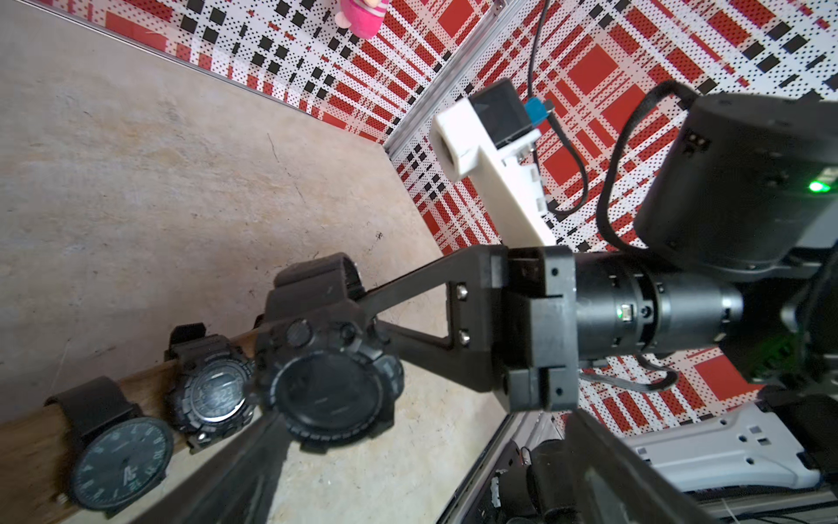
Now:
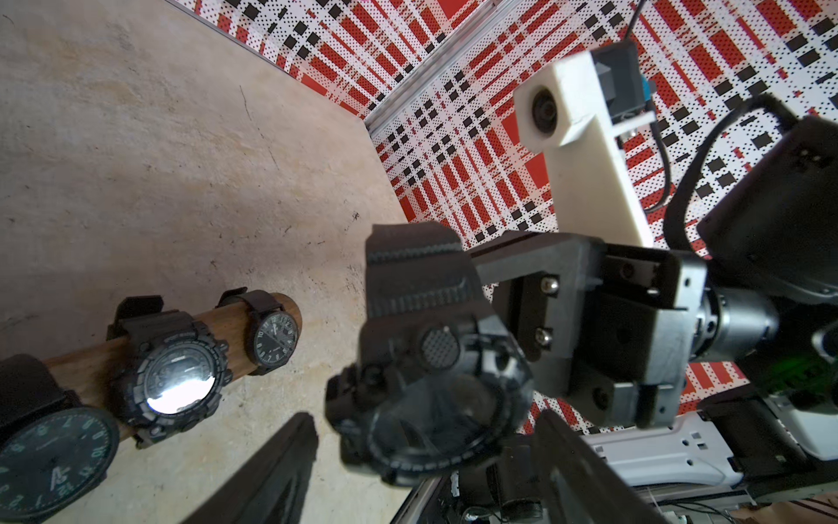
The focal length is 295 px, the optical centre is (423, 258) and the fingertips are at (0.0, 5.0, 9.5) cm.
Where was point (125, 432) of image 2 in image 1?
[179, 439]
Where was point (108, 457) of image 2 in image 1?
[166, 459]
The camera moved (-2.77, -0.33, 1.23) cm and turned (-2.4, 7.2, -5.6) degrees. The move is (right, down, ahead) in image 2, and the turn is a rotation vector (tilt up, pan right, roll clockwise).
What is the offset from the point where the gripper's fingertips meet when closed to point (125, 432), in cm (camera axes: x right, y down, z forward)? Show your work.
Match in image 1: (179, 439)
Lens distortion: small
Corrected for the turn = (179, 439) rotated by (2.4, -7.2, 5.6) degrees = (98, 415)
Disparity in x = 98 - 125 = -27 px
Pixels from centre = 98 - 423 = -325 px
Depth = (focal length * move right - pixels from centre * move ahead) / disparity = (295 * (-2.77) - (-325) * 1.23) / (-27) = (-817.15 - (-399.75)) / (-27) = -417.4 / (-27) = 15.5 cm
Right of the camera ≈ -15.7 cm
Down from the camera ≈ 8.6 cm
Offset = (right, down, depth) - fingertips = (-15.7, 8.6, 15.5) - (0.0, 5.0, 9.5) = (-15.7, 3.6, 6.0) cm
Would the fingertips close on that exact spot? no
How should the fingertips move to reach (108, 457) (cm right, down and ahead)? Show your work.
Match in image 1: (166, 459)
Lens distortion: small
Corrected for the turn = (166, 459) rotated by (2.4, -7.2, 5.6) degrees = (80, 436)
Disparity in x = 80 - 108 = -28 px
Pixels from centre = 80 - 423 = -343 px
Depth = (focal length * move right - pixels from centre * move ahead) / disparity = (295 * (-2.77) - (-343) * 1.23) / (-28) = (-817.15 - (-421.89)) / (-28) = -395.26 / (-28) = 14.1 cm
Right of the camera ≈ -15.1 cm
Down from the camera ≈ 8.9 cm
Offset = (right, down, depth) - fingertips = (-15.1, 8.9, 14.1) - (0.0, 5.0, 9.5) = (-15.1, 3.9, 4.6) cm
Would the fingertips close on that exact spot? no
